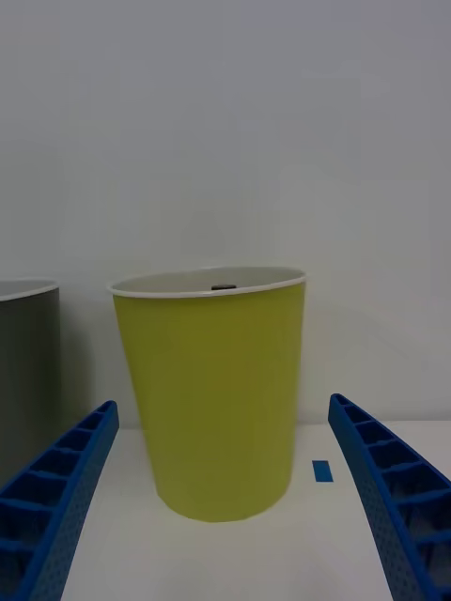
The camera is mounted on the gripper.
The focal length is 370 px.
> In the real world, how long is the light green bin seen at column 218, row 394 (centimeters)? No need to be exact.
28
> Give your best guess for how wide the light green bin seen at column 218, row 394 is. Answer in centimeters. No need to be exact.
16
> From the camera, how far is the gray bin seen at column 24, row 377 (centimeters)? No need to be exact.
38
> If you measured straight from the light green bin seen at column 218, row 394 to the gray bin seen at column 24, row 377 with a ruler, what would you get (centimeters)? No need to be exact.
21
